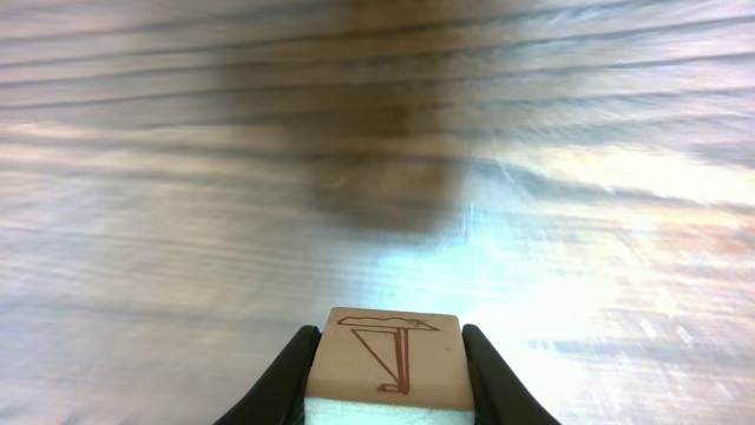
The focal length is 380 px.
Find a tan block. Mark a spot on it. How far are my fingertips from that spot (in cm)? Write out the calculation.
Where the fingertips would meet: pixel (374, 349), depth ≈ 9.5 cm
Tan block: pixel (389, 376), depth ≈ 7.4 cm
Ahead = object depth - fingertip depth = 7.4 - 9.5 = -2.1 cm
Right of the fingertips ≈ 0.3 cm
Down from the fingertips ≈ -0.2 cm
Total distance = √(ahead² + right² + down²) = √((-2.1)² + 0.3² + (-0.2)²) = 2.1 cm
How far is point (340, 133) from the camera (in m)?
0.095
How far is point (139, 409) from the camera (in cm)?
18.7
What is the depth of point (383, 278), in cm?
12.1
